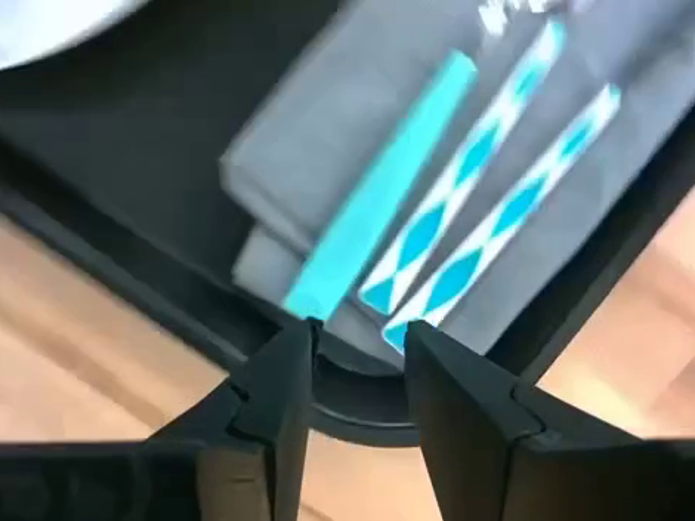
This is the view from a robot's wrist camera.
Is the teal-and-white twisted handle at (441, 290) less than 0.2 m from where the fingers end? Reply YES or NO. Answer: YES
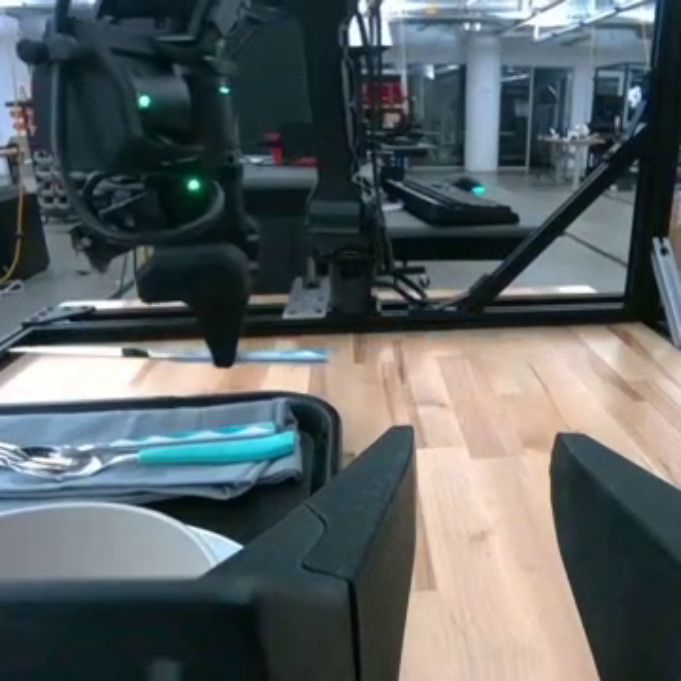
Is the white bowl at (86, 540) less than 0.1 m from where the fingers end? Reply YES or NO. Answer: NO
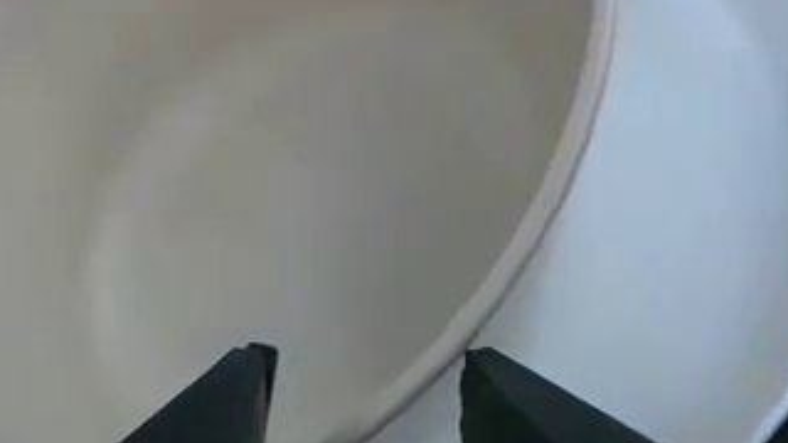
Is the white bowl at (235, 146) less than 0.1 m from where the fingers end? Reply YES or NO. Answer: NO
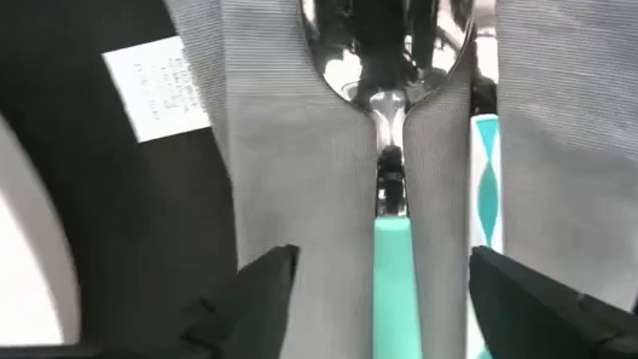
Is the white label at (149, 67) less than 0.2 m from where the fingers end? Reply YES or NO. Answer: YES
